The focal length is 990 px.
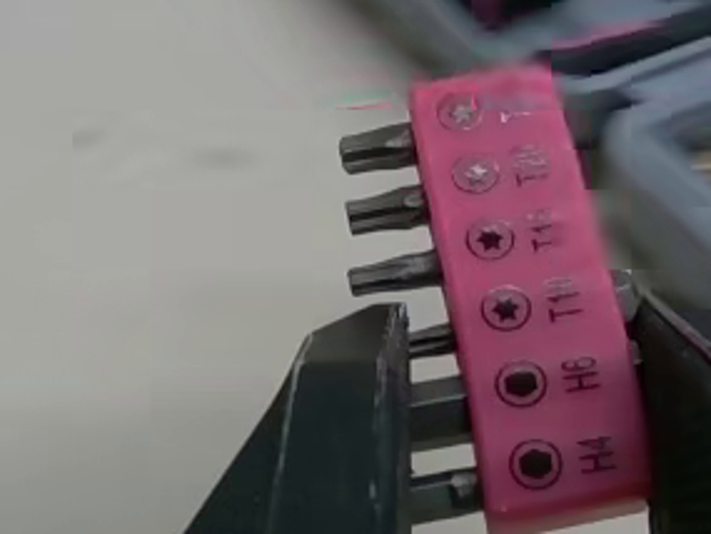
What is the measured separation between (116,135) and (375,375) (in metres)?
0.194

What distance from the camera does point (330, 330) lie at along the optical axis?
0.090 meters

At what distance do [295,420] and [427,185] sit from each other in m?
0.038

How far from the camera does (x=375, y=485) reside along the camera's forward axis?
6.5 centimetres

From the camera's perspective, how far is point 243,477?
0.069m

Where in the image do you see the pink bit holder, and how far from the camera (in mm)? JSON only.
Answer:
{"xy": [520, 303], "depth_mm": 91}

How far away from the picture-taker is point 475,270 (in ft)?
0.308

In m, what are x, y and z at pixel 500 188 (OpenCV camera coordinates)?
(0.015, -0.008, 0.099)

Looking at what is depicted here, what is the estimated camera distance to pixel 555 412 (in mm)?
86

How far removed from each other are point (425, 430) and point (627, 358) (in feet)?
0.065

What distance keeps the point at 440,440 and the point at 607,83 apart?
16.5 cm

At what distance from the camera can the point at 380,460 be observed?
6.7cm

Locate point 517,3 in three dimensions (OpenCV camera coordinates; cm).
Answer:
(4.4, -7.0, 26.9)

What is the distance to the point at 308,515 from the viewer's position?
6.4 centimetres

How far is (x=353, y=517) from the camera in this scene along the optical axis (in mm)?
63
